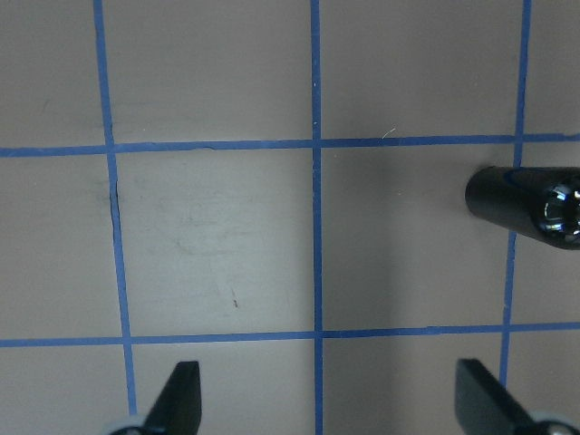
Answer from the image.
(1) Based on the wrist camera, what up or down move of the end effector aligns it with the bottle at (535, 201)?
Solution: Target offset 2.0 inches up.
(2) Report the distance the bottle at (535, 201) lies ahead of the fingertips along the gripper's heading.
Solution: About 8.1 inches, forward only.
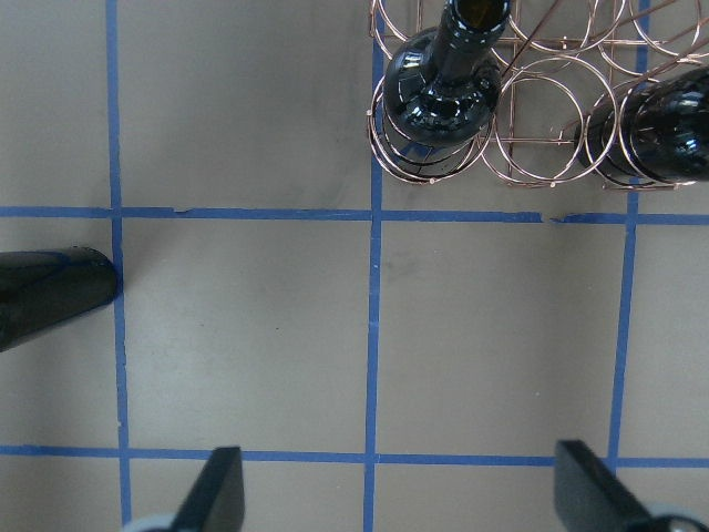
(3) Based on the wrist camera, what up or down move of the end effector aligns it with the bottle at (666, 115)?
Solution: Target offset 5.3 inches up.
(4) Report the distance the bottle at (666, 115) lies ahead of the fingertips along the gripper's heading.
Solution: About 6.4 inches, forward only.
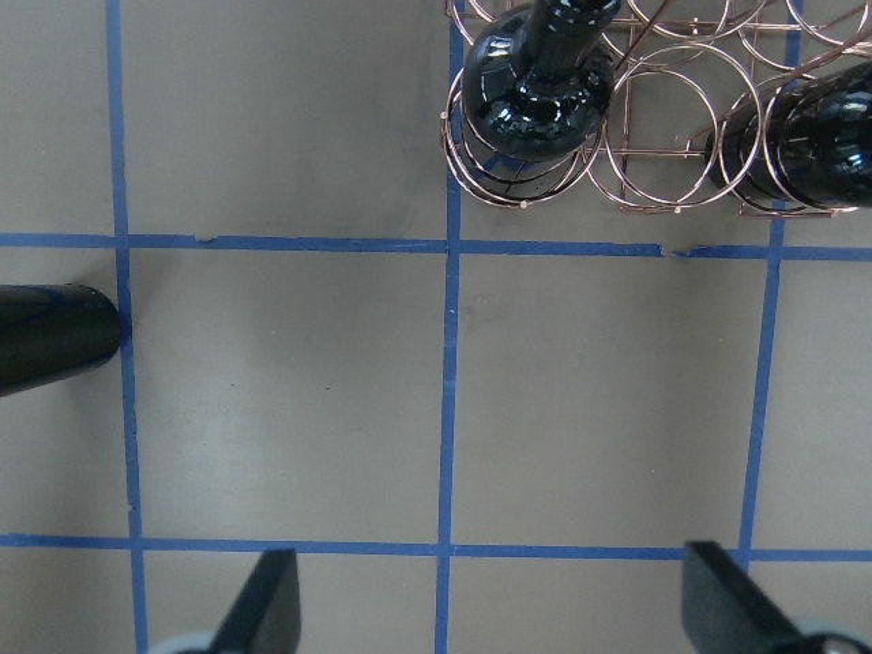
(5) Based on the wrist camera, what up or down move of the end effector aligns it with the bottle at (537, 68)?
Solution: Target offset 6.0 inches up.
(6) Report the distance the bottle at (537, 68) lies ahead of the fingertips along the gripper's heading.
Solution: About 4.2 inches, forward only.
